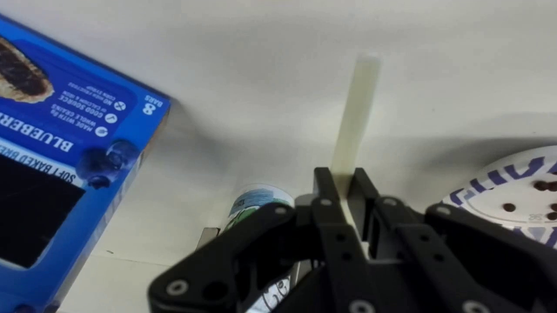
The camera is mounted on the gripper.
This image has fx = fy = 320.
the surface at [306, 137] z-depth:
246 millimeters
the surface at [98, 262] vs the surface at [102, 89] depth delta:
413 millimeters
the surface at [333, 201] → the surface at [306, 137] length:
120 millimeters
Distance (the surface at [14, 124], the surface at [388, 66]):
219 millimeters
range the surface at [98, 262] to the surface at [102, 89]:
541 millimeters
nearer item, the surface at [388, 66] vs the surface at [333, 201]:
the surface at [333, 201]
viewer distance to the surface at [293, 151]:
263 millimeters
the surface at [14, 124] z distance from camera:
184 millimeters
